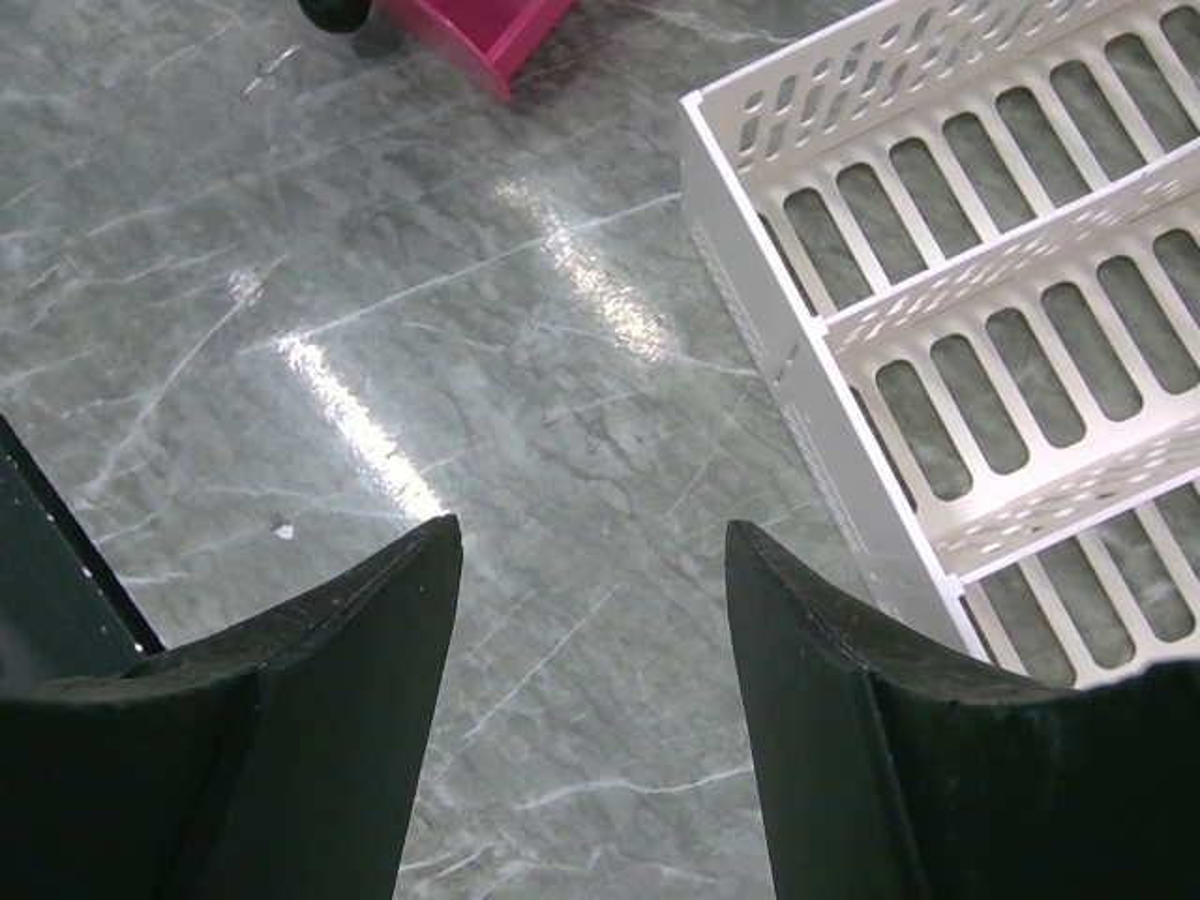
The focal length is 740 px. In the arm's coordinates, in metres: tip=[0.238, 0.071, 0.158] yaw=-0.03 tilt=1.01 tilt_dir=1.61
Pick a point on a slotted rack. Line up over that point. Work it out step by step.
Slotted rack: pixel (876, 83)
Spot straight below the gripper: (643, 541)
Offset right in the image ≈ 0.089 m
Offset up in the image ≈ 0.163 m
Image right, in the arm's axes = (cos(yaw), sin(yaw)) = (cos(-0.03), sin(-0.03)) = (1.000, -0.030)
Image up, in the arm's axes = (-sin(yaw), cos(yaw)) = (0.030, 1.000)
Move = offset right * image right + offset up * image up = 0.089 * (1.000, -0.030) + 0.163 * (0.030, 1.000) = (0.094, 0.160) m
New position = tip + move = (0.238, 0.071) + (0.094, 0.160) = (0.332, 0.231) m
Length of the move = sqrt(0.094^2 + 0.160^2) = 0.186 m
Already lined up (within 0.02 m)? 0.186 >= 0.02, so no
